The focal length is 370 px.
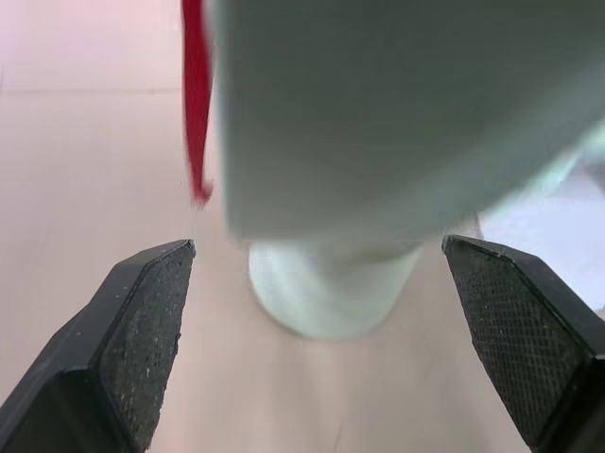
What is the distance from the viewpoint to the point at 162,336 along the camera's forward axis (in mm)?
77

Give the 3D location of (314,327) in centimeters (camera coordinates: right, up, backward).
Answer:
(0.5, -4.9, -17.4)

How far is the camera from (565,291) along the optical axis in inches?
2.61

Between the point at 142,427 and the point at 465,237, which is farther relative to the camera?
the point at 465,237

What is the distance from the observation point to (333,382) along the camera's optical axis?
0.166 m

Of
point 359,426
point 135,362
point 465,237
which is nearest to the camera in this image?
point 135,362

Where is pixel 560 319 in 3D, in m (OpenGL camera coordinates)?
(0.043, -0.016, -0.061)

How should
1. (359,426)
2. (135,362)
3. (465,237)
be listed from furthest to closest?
1. (359,426)
2. (465,237)
3. (135,362)

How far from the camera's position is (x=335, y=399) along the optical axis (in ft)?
0.532

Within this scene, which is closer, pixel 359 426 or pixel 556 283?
pixel 556 283

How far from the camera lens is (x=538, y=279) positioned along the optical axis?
6.9 centimetres

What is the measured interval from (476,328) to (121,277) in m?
0.079

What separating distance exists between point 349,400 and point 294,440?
2.9 centimetres

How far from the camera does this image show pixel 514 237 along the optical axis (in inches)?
9.01

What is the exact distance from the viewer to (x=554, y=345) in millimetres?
62

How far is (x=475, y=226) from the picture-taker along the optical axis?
226 millimetres

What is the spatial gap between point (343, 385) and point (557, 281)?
0.119 m

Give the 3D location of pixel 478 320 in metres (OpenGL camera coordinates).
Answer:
(0.041, -0.023, -0.087)

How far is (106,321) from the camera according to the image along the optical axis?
0.061m

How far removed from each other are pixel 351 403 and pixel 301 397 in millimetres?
22

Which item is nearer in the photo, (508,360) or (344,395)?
(508,360)

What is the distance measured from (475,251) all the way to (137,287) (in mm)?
74
